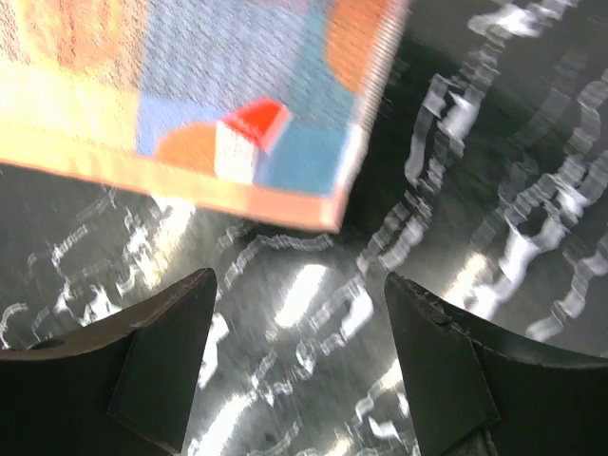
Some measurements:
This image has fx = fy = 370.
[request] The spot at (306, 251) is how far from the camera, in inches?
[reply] 6.9
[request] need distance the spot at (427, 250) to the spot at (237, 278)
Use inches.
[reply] 3.6
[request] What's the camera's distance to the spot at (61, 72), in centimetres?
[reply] 14.6
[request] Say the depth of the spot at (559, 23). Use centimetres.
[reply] 14.2
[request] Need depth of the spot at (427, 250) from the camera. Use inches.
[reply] 6.8
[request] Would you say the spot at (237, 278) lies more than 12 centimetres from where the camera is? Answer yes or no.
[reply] yes
